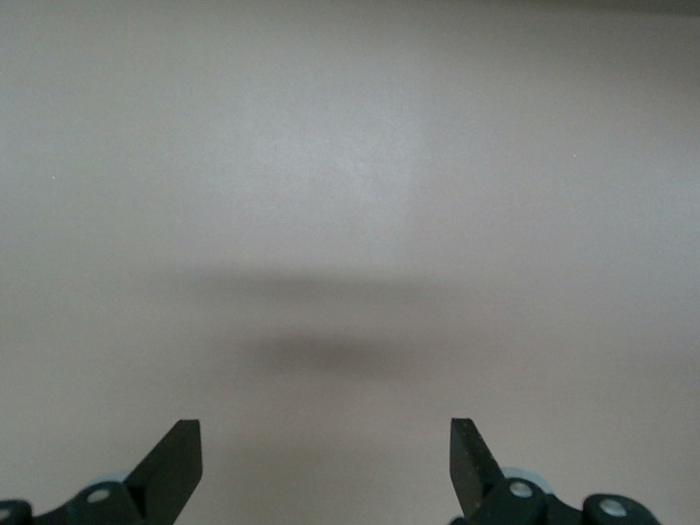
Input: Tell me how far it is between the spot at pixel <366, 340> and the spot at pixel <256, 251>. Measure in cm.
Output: 16.1 cm
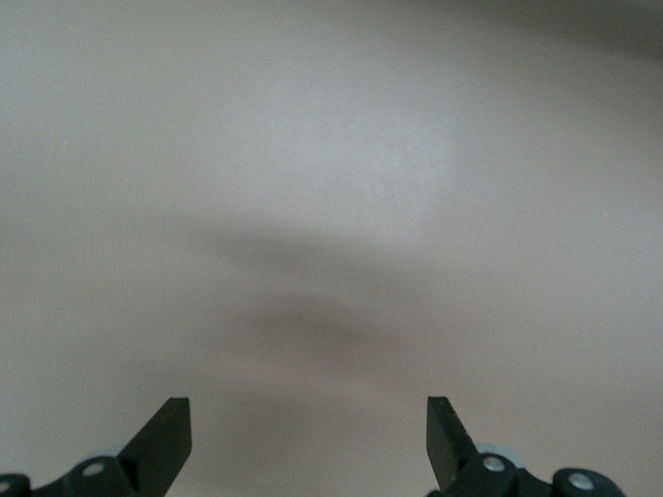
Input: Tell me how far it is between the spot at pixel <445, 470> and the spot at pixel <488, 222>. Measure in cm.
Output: 31.5 cm
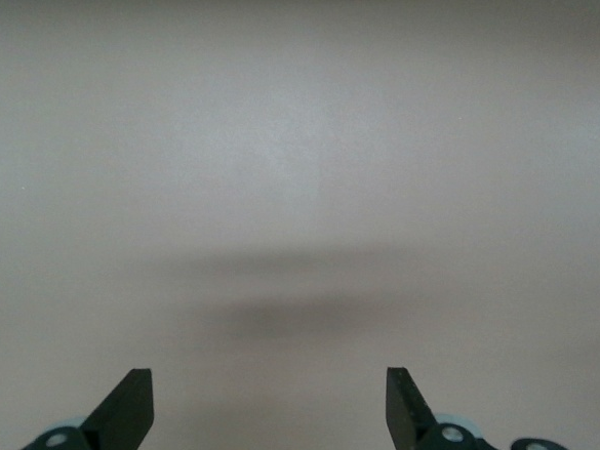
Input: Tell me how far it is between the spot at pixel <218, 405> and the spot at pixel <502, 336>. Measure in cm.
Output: 40.0 cm
